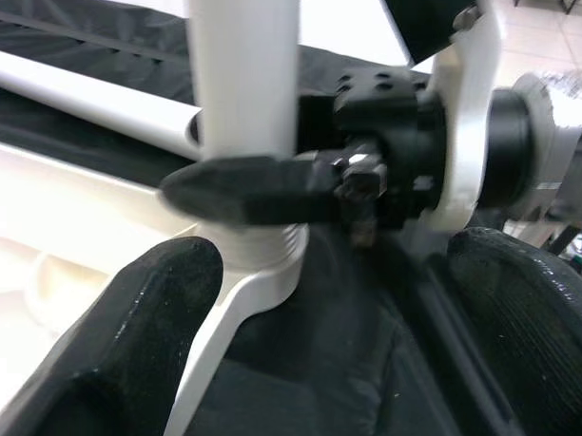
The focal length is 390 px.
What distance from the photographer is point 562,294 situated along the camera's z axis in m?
0.063

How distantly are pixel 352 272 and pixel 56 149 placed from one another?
224mm

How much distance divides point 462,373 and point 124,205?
20.2 cm

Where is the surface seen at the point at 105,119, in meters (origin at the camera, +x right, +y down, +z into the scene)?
(-0.136, -0.073, 0.287)

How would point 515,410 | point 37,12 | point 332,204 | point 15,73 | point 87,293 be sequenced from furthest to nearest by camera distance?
point 37,12, point 15,73, point 87,293, point 332,204, point 515,410

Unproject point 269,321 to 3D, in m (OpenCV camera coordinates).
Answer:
(-0.012, 0.057, 0.213)

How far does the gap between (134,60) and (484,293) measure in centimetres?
37.7

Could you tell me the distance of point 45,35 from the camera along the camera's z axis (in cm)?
39.2

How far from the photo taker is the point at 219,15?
0.129m

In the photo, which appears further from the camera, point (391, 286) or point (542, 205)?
point (391, 286)

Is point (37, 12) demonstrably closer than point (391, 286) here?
No

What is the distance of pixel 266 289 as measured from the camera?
20.0cm

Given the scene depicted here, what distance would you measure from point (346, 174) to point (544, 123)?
0.068 metres

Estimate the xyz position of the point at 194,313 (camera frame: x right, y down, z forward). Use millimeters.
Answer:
(-21, 21, 84)

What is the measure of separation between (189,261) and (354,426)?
0.449 feet

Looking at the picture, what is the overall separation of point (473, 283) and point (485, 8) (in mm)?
73

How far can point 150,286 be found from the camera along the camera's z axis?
0.226 ft

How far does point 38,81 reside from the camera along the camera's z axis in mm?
296

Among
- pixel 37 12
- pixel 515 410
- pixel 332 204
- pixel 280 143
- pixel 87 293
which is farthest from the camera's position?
pixel 37 12

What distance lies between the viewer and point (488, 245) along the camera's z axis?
83 mm

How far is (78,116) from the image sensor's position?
11.87 inches

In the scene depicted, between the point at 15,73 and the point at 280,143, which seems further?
the point at 15,73

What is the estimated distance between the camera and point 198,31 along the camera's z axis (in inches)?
5.36
